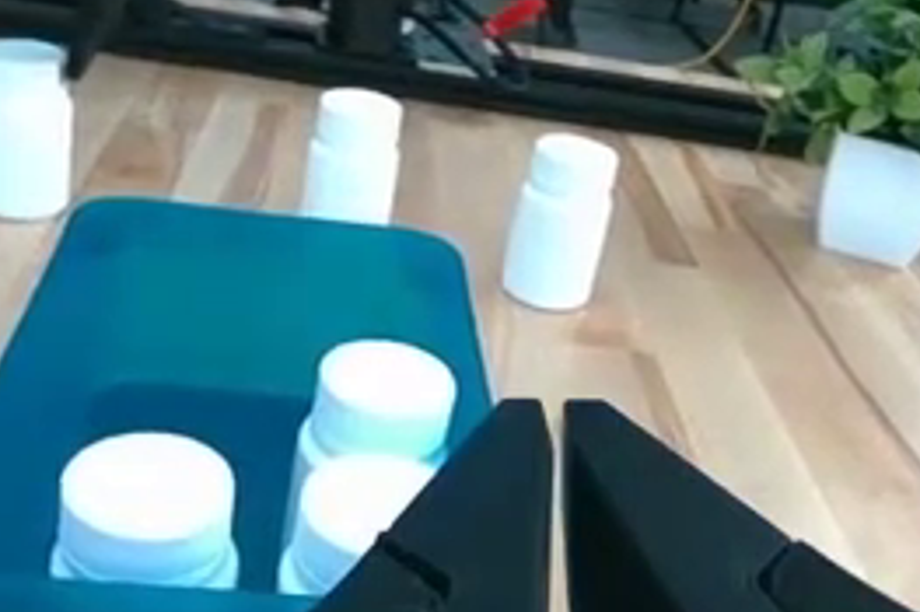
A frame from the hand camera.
Of the white pot and the bottle at column 557, row 236, the camera is farther from the white pot.
Edge to edge, the bottle at column 557, row 236 spans 39 mm.
In the real world, the longest dimension of the bottle at column 557, row 236 is about 74 mm.
